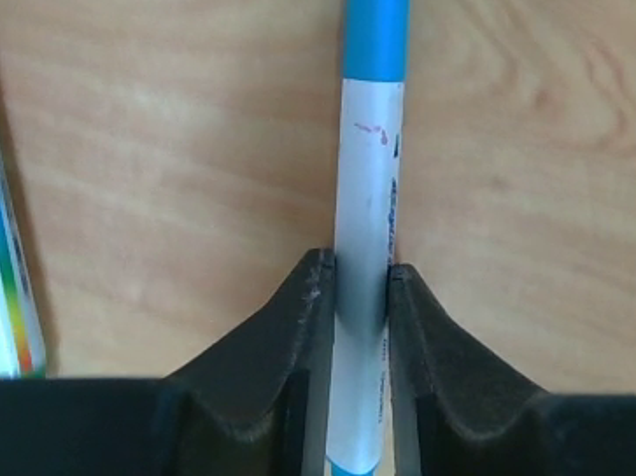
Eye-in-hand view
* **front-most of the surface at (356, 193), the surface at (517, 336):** surface at (356, 193)
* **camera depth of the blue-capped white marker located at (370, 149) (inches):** 5.2
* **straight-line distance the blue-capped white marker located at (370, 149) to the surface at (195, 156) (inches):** 1.5
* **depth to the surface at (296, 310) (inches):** 4.3
